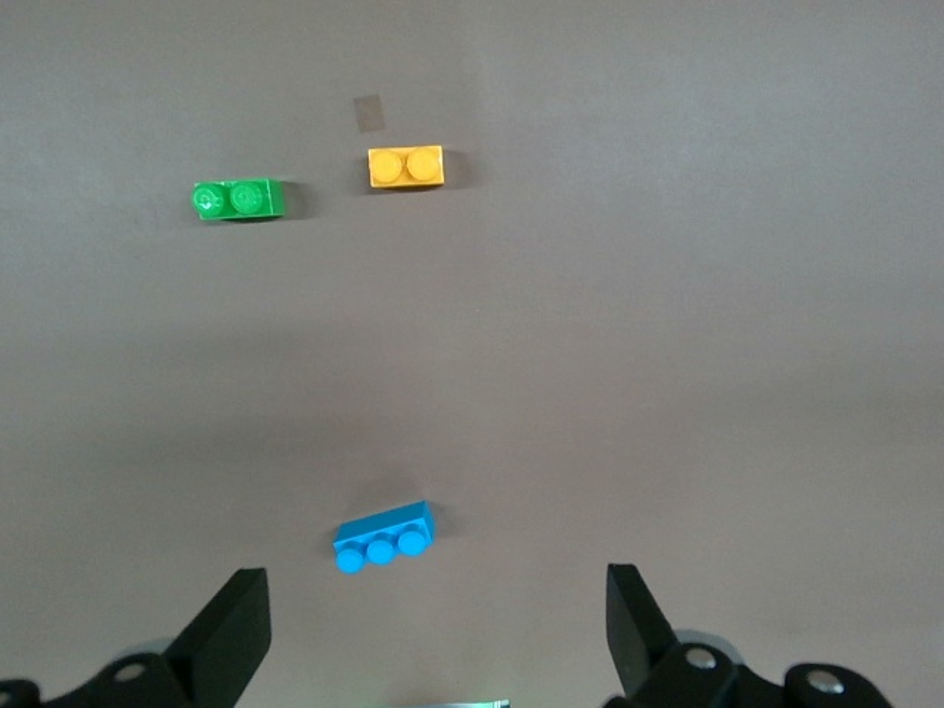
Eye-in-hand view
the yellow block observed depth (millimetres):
472
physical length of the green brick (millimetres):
74
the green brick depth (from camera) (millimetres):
477
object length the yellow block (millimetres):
60
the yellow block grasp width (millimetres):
31
